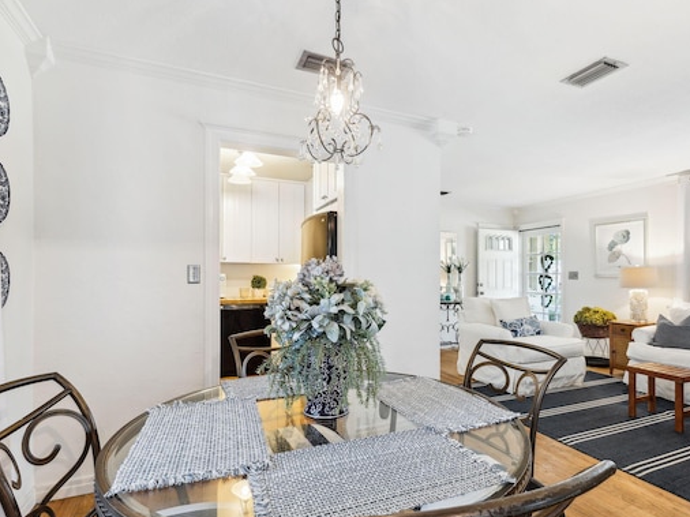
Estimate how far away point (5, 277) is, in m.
1.801
